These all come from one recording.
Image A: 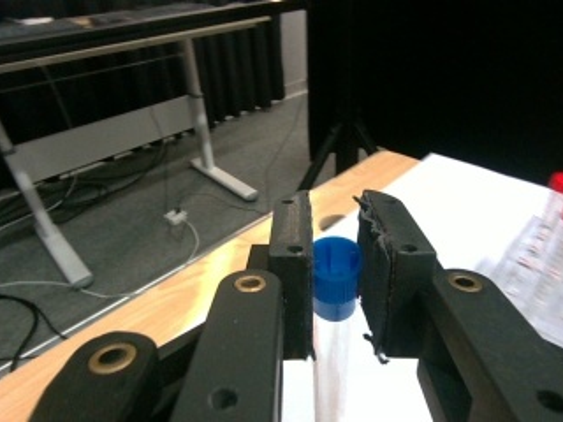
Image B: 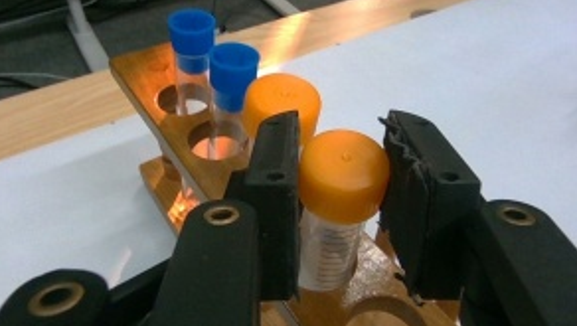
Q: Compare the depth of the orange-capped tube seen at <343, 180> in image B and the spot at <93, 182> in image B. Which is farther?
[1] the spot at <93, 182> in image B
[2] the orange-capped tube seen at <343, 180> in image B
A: [1] the spot at <93, 182> in image B
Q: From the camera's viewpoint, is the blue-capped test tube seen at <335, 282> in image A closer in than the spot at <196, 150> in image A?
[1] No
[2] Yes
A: [2] Yes
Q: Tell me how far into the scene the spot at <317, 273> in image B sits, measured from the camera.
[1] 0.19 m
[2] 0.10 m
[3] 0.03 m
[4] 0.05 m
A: [2] 0.10 m
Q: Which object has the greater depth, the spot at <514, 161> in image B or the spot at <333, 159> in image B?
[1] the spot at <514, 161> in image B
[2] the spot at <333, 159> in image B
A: [1] the spot at <514, 161> in image B
